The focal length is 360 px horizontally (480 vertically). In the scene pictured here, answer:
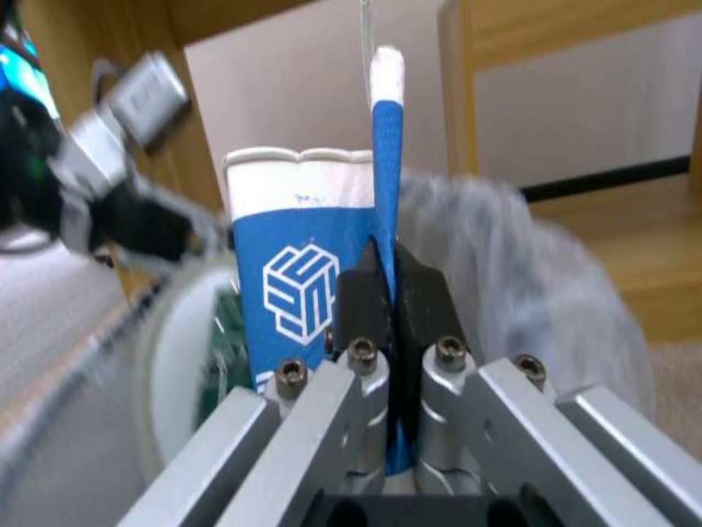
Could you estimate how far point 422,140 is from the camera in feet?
3.594

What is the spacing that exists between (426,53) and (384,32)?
0.128 m

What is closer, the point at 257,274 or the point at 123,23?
the point at 257,274

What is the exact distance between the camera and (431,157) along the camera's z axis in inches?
43.72

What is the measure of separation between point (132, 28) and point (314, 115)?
0.501 meters

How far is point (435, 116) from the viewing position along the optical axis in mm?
1067

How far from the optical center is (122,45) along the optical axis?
0.704m

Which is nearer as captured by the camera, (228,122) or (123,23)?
(123,23)

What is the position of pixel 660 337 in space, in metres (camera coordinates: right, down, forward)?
(0.511, 0.098, 0.591)

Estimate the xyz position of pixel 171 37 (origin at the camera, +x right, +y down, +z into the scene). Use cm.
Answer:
(-43.0, -39.2, 84.0)

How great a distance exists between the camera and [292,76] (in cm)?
107.1

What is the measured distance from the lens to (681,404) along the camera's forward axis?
0.535 meters

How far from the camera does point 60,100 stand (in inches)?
22.84

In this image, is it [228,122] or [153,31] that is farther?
[228,122]

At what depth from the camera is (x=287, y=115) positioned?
3.653 feet

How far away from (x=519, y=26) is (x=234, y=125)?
2.954 feet

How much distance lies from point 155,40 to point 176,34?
0.066 metres
